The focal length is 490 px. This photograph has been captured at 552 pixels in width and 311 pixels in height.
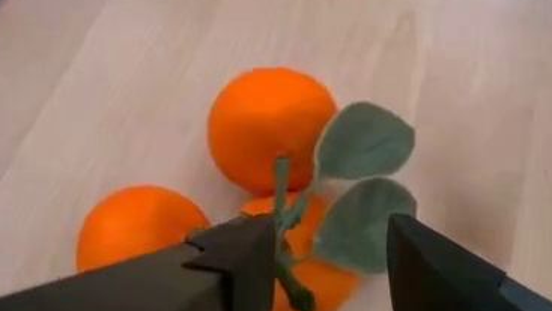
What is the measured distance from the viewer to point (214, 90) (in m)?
0.197

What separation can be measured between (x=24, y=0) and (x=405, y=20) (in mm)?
168

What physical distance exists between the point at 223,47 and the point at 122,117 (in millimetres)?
51

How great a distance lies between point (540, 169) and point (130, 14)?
0.181 meters

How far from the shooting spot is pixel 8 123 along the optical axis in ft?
0.621

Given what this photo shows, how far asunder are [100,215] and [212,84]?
79 millimetres

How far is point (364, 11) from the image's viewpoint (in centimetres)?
21.6

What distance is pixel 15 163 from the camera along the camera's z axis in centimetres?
18.2

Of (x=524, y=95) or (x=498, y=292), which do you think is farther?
(x=524, y=95)

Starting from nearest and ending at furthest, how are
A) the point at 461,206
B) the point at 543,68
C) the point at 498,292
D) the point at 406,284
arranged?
the point at 498,292 < the point at 406,284 < the point at 461,206 < the point at 543,68

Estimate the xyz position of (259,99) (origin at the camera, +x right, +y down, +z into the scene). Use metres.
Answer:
(-0.005, -0.017, 0.148)

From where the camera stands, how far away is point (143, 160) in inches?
7.26

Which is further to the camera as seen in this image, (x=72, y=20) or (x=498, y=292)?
(x=72, y=20)

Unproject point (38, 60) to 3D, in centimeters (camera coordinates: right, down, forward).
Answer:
(-9.9, -3.9, 20.2)

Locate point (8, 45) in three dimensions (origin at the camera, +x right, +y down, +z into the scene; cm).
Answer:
(-11.3, -4.6, 20.4)

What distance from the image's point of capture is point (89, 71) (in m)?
0.200

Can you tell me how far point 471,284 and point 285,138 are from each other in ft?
0.277

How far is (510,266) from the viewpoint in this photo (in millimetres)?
171

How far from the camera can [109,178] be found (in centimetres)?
18.1

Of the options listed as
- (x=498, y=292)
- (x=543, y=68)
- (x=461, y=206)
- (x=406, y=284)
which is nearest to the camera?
(x=498, y=292)

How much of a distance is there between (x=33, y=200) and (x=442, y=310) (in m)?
0.154

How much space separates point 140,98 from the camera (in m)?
0.195

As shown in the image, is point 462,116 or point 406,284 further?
point 462,116
